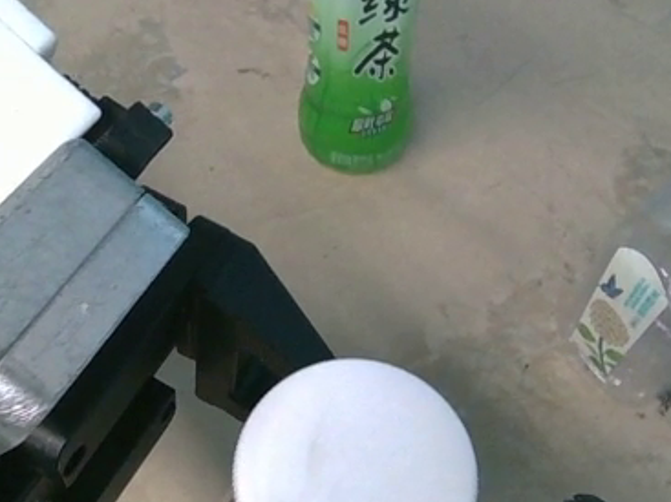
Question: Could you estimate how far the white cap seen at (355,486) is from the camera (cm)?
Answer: approximately 10.7 cm

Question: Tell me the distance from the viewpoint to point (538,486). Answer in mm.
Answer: approximately 328 mm

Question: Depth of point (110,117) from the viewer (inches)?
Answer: approximately 4.7 in

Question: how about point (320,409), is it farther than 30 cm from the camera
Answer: no

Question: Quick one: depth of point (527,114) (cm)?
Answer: approximately 48.6 cm

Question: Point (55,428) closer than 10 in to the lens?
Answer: yes

